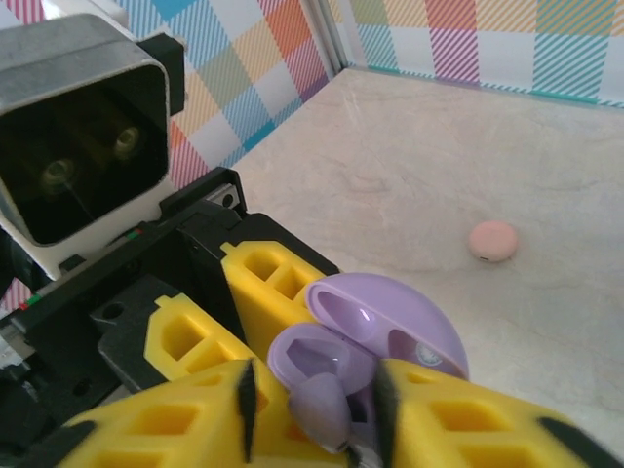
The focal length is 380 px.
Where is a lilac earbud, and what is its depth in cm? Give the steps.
Pixel: (317, 402)
Endpoints: (297, 423), (348, 406)
Size in pixels = sqrt((348 - 297)**2 + (423 - 406)**2) = 54 px
Real size ~ 1.3 cm
Depth = focal length * real size / size in pixels = 380 * 1.3 / 54 = 9.1 cm
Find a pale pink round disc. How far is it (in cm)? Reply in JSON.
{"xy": [492, 243], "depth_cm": 42.0}
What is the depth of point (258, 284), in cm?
11.9
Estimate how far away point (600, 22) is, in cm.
45.9
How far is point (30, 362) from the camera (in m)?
0.12
